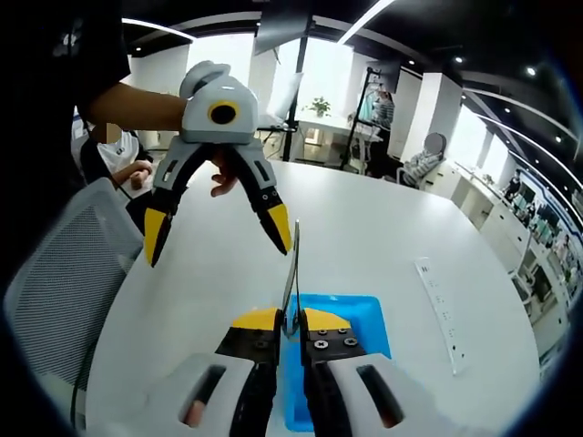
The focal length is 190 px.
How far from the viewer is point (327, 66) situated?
2.80 metres

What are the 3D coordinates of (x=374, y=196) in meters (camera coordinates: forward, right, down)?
(0.607, 0.279, -0.091)

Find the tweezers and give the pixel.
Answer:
[292,265]

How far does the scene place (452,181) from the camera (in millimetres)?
2175

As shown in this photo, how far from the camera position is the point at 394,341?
22.6cm

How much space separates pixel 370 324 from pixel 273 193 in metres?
0.21

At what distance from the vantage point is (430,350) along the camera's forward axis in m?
0.20

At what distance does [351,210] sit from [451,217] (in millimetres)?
540

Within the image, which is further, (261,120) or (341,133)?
(341,133)

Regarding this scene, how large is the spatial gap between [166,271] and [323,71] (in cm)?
408.4

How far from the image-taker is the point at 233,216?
40.7cm

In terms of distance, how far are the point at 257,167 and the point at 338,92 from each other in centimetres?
397.6

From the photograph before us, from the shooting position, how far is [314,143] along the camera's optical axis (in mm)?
3340

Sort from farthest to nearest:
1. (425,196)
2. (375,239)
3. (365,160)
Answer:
(365,160)
(425,196)
(375,239)

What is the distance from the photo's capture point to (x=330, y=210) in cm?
48.6

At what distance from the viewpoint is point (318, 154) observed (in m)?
3.05

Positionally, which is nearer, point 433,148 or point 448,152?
point 433,148

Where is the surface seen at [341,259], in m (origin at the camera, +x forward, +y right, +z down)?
(0.355, 0.093, 0.071)
